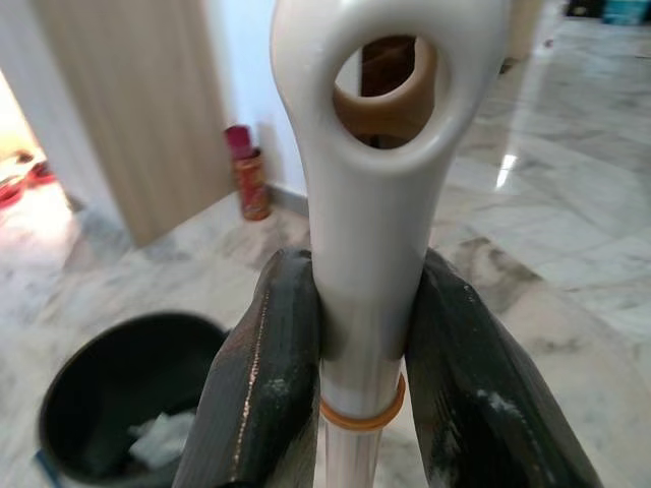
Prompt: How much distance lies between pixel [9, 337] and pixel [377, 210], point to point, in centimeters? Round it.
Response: I'd say 131 centimeters.

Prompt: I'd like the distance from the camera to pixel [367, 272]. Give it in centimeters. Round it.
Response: Approximately 7 centimeters.

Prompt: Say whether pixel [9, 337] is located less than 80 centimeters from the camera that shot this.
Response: No.

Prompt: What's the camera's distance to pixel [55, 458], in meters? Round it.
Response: The depth is 0.55 meters.

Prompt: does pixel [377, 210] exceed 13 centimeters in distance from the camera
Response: No.

